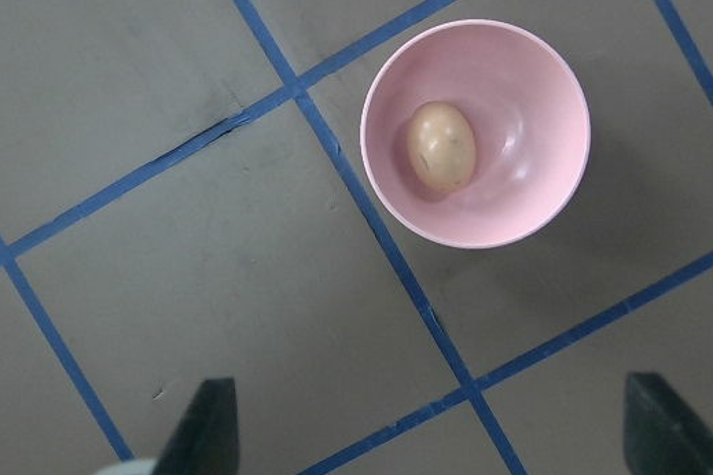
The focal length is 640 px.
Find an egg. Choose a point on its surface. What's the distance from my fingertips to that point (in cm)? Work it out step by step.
Where the fingertips would meet: at (425, 391), depth ≈ 16.0 cm
Egg: at (441, 143), depth ≈ 39.1 cm
Forward = object depth - fingertip depth = 39.1 - 16.0 = 23.1 cm
Right of the fingertips ≈ 2.7 cm
Down from the fingertips ≈ -6.8 cm
Total distance = sqrt(forward^2 + right^2 + down^2) = sqrt(23.1^2 + 2.7^2 + (-6.8)^2) = 24.2 cm
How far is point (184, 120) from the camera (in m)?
0.43
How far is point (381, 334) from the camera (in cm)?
44.1
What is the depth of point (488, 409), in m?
0.44
